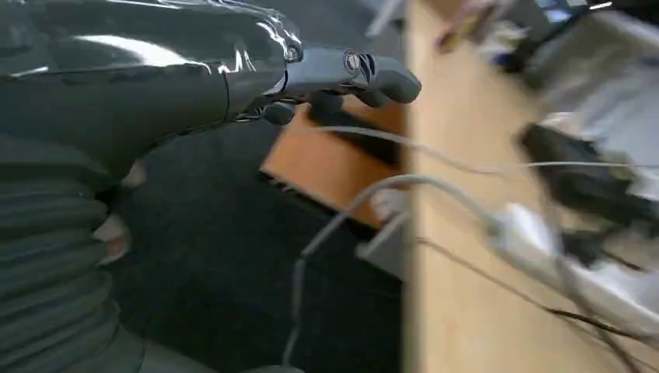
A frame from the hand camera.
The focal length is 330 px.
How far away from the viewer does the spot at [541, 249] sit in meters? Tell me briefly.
Depth: 0.286 m.
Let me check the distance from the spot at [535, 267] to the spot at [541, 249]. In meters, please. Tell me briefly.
About 0.019 m, straight-line.
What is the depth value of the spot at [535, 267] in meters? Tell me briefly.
About 0.294 m.
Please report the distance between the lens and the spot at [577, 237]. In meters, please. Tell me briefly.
The camera is 0.298 m from the spot at [577, 237].
